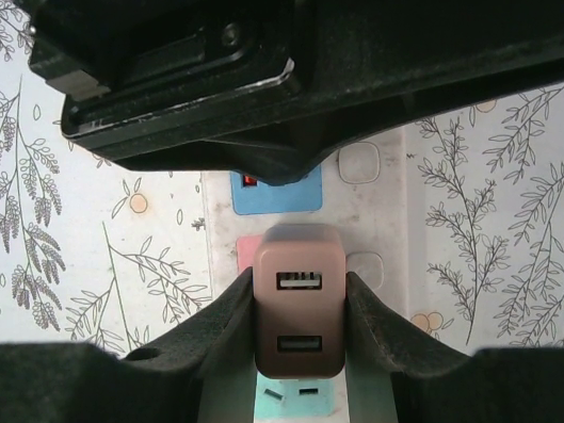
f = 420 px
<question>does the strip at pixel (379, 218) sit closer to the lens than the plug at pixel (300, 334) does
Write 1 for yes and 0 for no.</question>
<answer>0</answer>
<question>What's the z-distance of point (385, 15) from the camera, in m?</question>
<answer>That's 0.062 metres.</answer>
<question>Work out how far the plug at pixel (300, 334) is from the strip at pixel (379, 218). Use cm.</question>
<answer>About 6.1 centimetres, straight-line.</answer>
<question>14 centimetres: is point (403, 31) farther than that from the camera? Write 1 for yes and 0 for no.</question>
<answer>0</answer>
